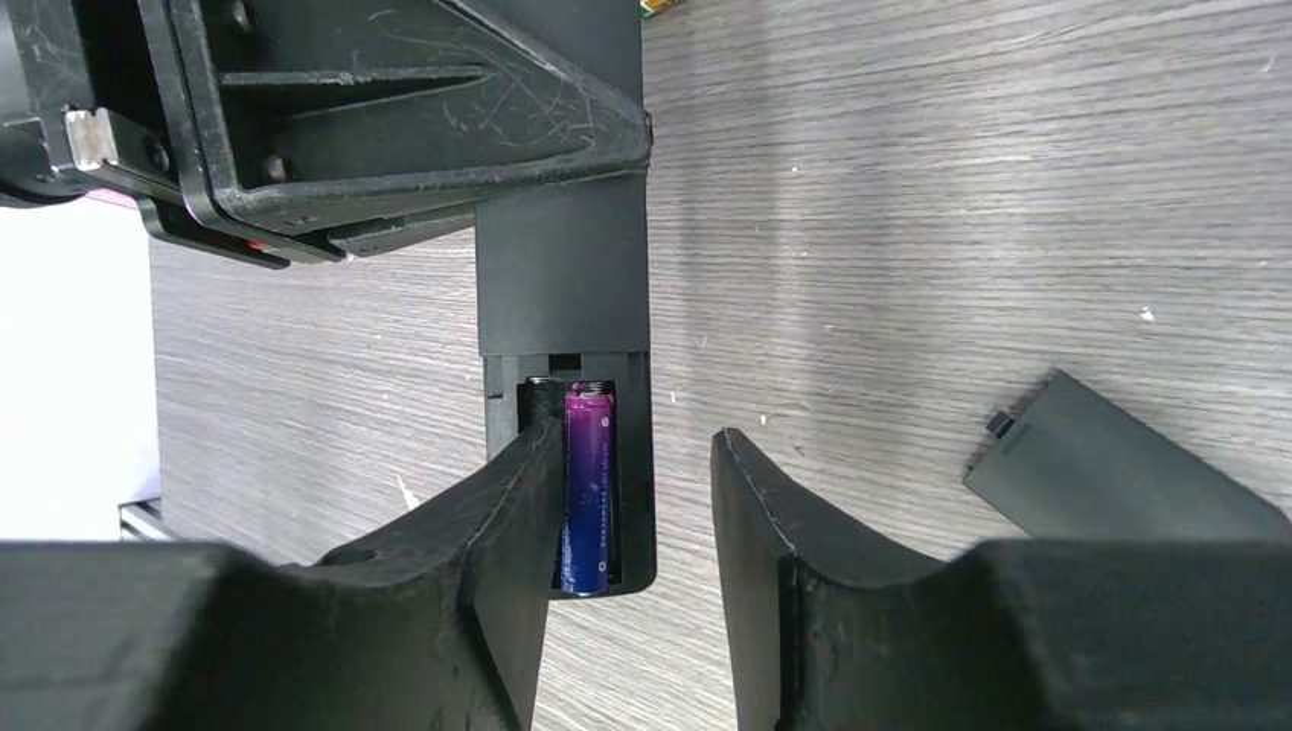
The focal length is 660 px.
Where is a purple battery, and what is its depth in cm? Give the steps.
Position in the image: (590, 404)
Opposite edges: (585, 594), (591, 384)
Span in the image = √((591 - 585)² + (594 - 384)²) = 210 px
Real span ≈ 4.5 cm
Depth = focal length · real span / span in the image = 660 · 4.5 / 210 = 14.1 cm
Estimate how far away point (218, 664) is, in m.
0.035
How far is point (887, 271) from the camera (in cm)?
18.7
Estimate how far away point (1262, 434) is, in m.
0.144
